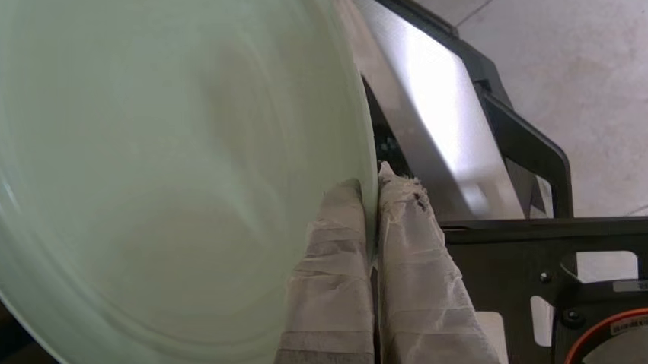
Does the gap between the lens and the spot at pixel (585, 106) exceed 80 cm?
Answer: no
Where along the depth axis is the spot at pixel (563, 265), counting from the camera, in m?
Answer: 0.248 m
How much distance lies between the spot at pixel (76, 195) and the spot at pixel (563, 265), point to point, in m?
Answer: 0.239 m
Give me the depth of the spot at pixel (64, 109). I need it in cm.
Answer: 21.3 cm
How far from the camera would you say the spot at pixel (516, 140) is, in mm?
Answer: 464 mm
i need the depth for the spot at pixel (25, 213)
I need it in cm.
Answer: 21.5 cm
